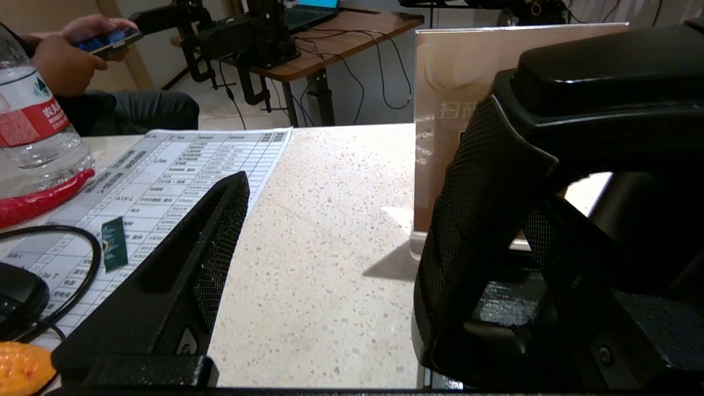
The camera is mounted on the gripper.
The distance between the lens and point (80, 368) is 6.1 centimetres.
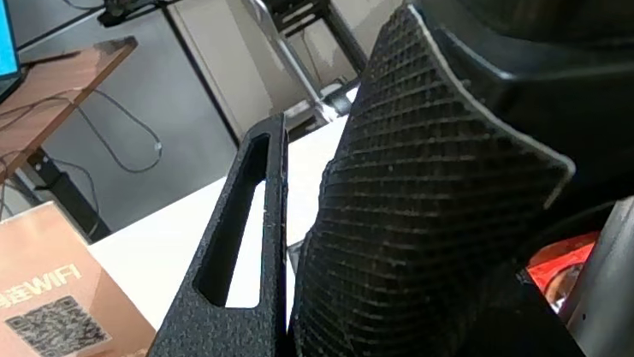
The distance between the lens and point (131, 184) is 174.1 centimetres.
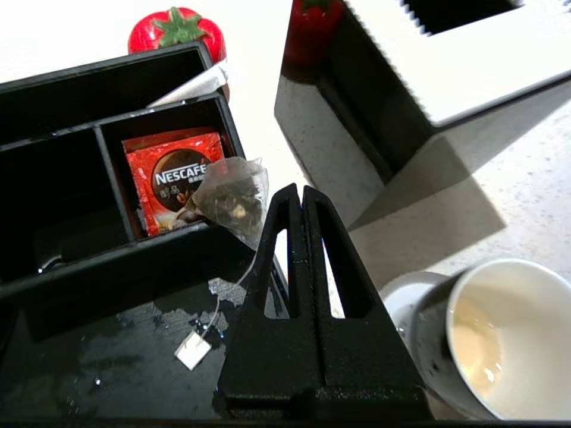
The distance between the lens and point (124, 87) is 25.6 centimetres.
